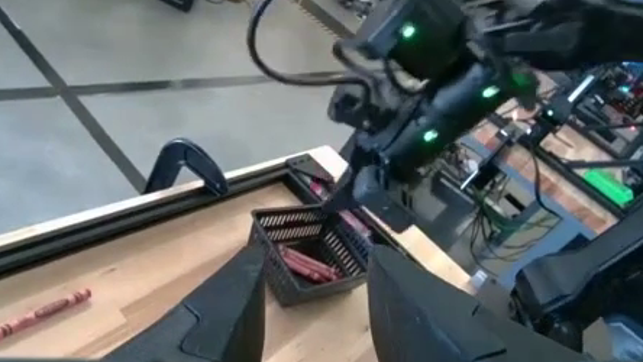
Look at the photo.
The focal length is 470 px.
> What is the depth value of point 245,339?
About 0.07 m.
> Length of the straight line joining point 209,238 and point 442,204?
About 2.28 m.
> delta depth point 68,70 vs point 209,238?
About 1.65 m.
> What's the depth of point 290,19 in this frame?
About 4.75 m.
